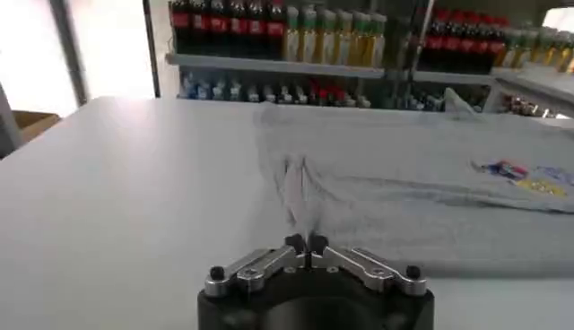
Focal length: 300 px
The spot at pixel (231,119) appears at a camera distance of 0.4 meters.
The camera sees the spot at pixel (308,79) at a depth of 1.4 meters.
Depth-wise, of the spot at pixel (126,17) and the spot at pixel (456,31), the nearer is the spot at pixel (456,31).
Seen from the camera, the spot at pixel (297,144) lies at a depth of 0.4 meters.
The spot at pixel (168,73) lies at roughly 1.2 meters from the camera.
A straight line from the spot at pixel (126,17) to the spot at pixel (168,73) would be 0.7 meters long.
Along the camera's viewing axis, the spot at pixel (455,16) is 1.3 meters out.
